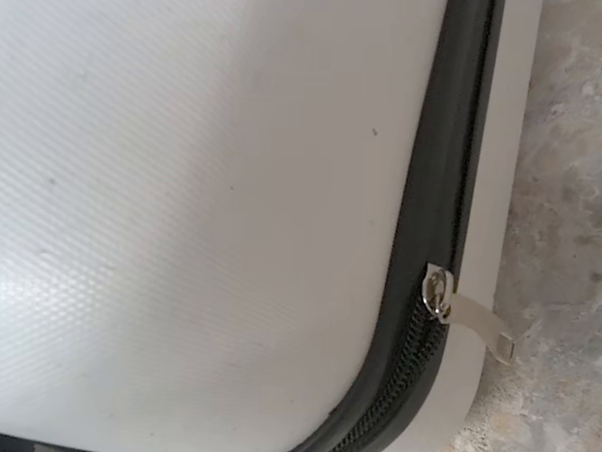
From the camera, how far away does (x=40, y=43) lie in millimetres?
116

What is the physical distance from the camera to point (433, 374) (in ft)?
0.554

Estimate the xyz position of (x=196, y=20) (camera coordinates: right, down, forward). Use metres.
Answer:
(-0.016, -0.032, 0.116)

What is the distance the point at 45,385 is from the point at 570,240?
0.227m

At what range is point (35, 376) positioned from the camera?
0.109 meters

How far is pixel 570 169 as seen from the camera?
0.276 meters

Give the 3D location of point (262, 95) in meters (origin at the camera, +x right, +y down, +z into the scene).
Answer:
(-0.006, -0.021, 0.117)

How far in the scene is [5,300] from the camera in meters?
0.107

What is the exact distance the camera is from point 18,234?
107 mm

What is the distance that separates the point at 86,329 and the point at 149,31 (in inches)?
1.88

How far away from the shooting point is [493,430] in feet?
0.816

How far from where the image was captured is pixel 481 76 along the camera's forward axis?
188 millimetres

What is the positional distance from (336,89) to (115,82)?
41mm

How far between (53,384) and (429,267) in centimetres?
8.9

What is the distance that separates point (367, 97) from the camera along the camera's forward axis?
0.138 meters

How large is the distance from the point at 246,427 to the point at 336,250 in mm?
40

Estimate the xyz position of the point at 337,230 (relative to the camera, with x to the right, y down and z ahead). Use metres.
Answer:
(0.008, 0.002, 0.132)
